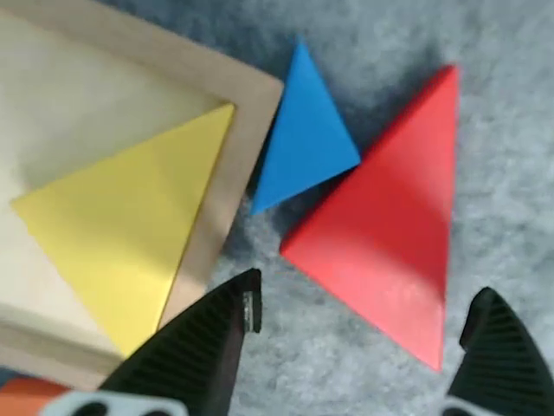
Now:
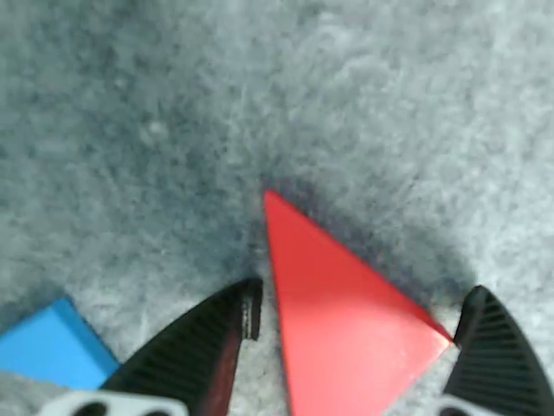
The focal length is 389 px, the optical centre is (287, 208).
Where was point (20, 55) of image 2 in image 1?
out of view
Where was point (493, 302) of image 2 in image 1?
on the gripper
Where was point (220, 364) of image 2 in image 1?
on the gripper
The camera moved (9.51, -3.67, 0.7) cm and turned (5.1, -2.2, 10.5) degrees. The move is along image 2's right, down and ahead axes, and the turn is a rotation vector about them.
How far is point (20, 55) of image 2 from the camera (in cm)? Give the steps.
Same point in image 1: out of view, so can't triangulate
Depth by eye: about 9.3 cm
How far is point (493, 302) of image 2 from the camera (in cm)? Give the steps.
Same point in image 1: it moves with the camera, so can't triangulate
Depth by eye: about 10.0 cm
